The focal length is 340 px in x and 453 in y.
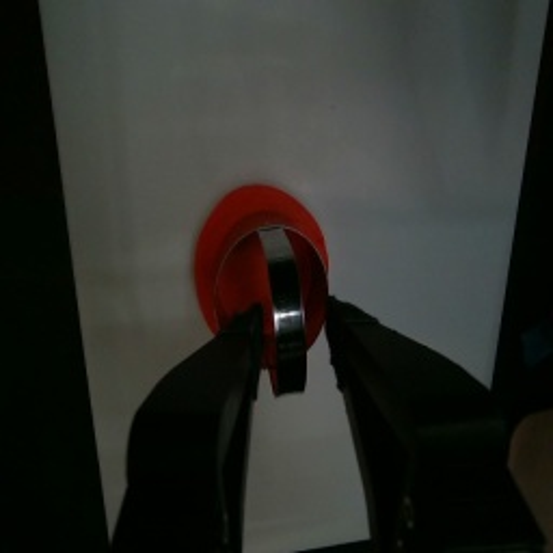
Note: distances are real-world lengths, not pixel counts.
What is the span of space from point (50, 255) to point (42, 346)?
0.042 m

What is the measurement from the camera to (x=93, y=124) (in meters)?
0.179

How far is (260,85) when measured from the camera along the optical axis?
188 millimetres

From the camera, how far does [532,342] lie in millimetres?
255

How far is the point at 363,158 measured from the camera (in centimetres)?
20.7

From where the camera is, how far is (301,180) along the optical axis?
203 millimetres

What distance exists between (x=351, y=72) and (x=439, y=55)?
56mm

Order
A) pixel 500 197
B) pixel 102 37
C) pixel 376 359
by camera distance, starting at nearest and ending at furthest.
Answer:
pixel 376 359
pixel 102 37
pixel 500 197

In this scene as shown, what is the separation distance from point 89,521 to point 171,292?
135 mm

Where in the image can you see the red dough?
(238, 249)

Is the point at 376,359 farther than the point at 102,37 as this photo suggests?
No

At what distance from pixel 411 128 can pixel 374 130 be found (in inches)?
0.95

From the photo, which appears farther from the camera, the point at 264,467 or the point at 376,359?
the point at 264,467

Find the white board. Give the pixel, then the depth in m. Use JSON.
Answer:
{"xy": [281, 109], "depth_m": 0.193}

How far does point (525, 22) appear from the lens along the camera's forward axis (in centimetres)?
20.6

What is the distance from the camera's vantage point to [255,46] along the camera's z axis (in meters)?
0.184

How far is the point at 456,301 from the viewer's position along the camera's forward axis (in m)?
0.237

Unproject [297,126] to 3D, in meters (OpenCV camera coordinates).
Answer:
(0.012, -0.065, 0.196)

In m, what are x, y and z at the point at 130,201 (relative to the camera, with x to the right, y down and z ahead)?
(-0.082, -0.032, 0.190)

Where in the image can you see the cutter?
[286,303]
